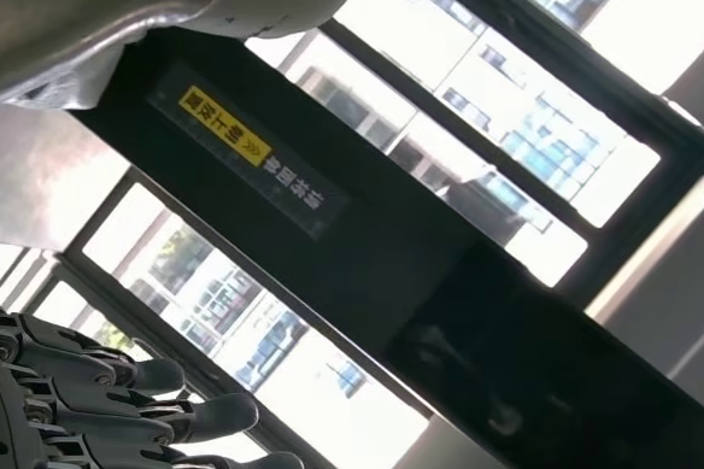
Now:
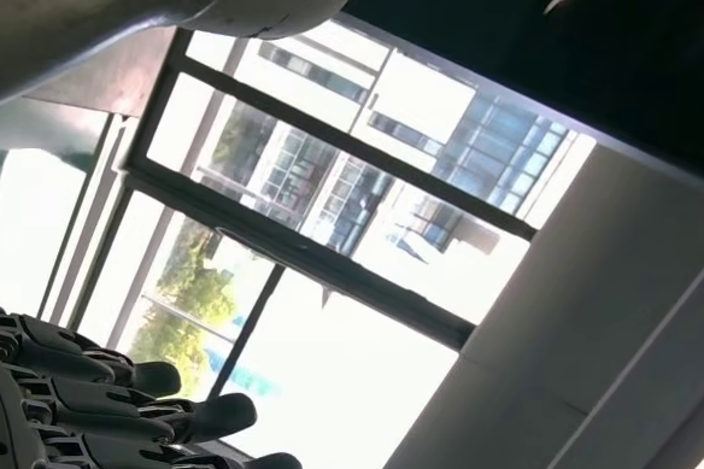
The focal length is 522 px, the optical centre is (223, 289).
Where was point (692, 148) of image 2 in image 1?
[537, 468]
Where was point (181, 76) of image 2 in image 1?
[135, 186]
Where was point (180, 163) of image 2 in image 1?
[115, 263]
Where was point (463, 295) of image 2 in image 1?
[357, 456]
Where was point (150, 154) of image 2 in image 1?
[85, 250]
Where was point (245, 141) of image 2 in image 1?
[181, 258]
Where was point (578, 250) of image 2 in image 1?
[465, 436]
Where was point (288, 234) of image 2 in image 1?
[202, 360]
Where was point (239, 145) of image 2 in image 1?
[175, 260]
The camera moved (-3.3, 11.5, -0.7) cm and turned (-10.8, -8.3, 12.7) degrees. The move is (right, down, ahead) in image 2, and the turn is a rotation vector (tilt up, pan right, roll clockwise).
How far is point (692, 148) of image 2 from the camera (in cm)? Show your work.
Match in image 1: (537, 468)
Lens distortion: small
With the camera's turn undone = (537, 468) rotated by (10.8, 8.3, -12.7) degrees = (661, 292)
Parallax in y = 292 − 148 = 144 px
Pixels from centre = 292 − 289 = 3 px
Depth = (focal length × move down − pixels from centre × move ahead) / parallax = (522 × 11.5 − 3 × (-0.7)) / 144 = (6003 − (-2.1)) / 144 = 6005.1 / 144 = 41.7 cm
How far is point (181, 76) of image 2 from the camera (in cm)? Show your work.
Match in image 1: (135, 186)
Lens distortion: small
With the camera's turn undone = (135, 186) rotated by (10.8, 8.3, -12.7) degrees = (176, 97)
Parallax in y = 97 − 76 = 21 px
Pixels from centre = 97 − 289 = -192 px
Depth = (focal length × move down − pixels from centre × move ahead) / parallax = (522 × 11.5 − (-192) × (-0.7)) / 21 = (6003 − 134.4) / 21 = 5868.6 / 21 = 279.5 cm
